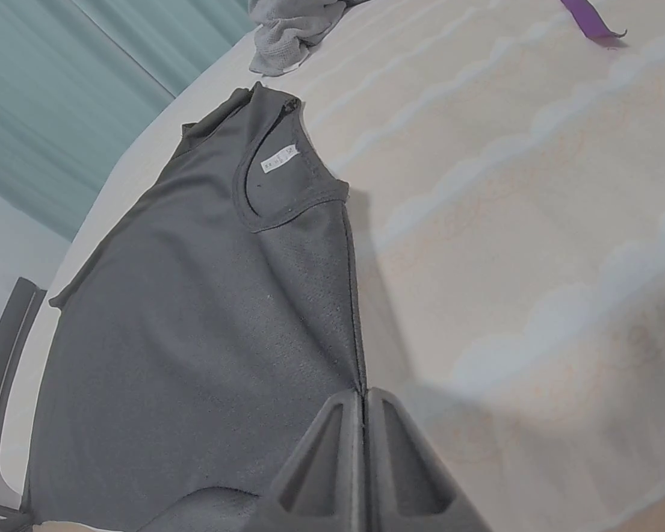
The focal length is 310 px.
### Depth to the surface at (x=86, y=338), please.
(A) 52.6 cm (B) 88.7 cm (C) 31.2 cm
(C) 31.2 cm

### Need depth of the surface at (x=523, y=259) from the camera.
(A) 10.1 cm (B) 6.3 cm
(A) 10.1 cm

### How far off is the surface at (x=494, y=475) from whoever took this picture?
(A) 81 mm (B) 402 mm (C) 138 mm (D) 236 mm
(A) 81 mm

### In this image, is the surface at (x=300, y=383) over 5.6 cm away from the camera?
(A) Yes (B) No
(A) Yes

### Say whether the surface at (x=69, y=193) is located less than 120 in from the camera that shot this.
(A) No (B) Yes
(B) Yes

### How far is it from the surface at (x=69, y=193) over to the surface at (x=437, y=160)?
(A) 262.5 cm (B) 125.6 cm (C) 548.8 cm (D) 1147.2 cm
(A) 262.5 cm

